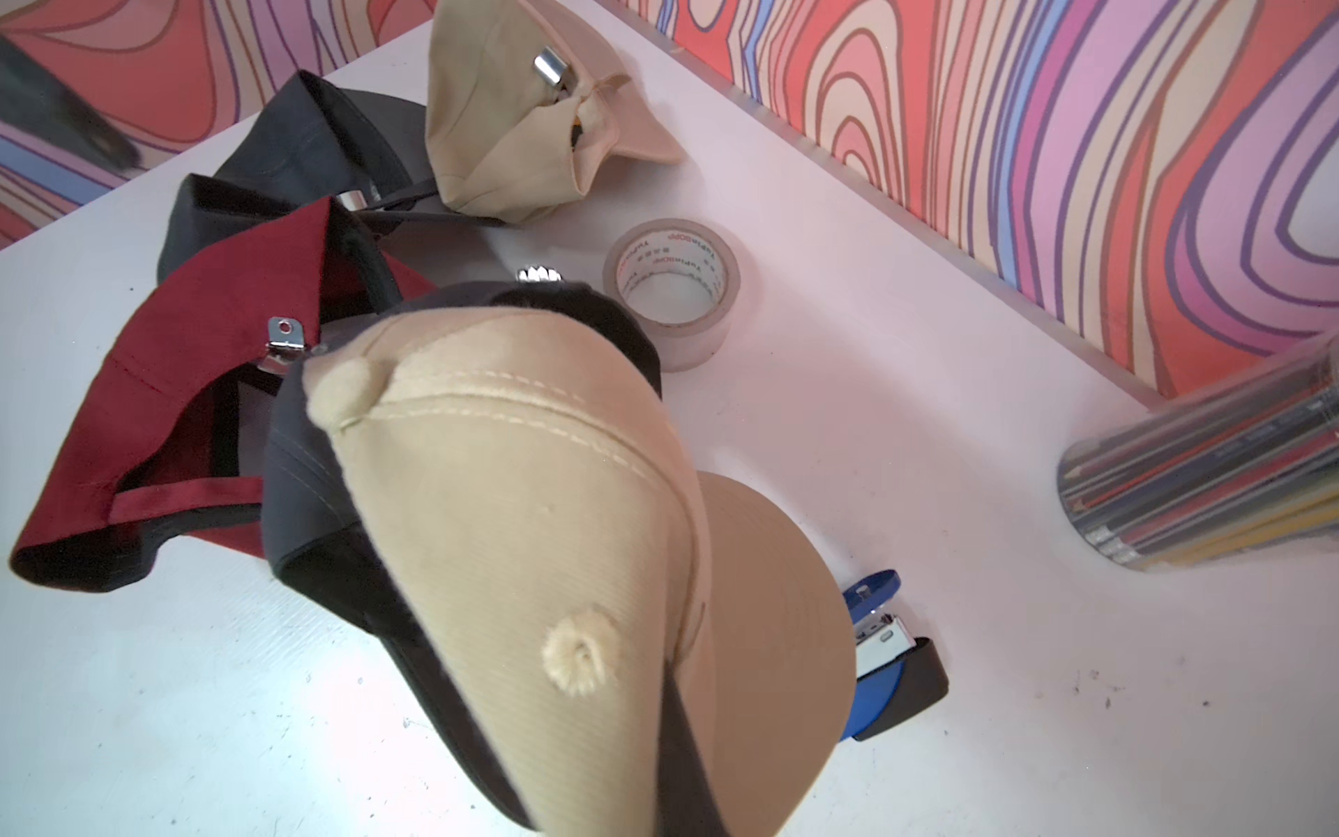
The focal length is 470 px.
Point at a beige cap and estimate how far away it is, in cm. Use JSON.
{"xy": [509, 164], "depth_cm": 32.7}
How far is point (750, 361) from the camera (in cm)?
36.4
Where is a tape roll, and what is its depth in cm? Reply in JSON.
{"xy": [671, 268], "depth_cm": 39.0}
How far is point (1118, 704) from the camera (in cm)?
27.3
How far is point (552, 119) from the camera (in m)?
0.320
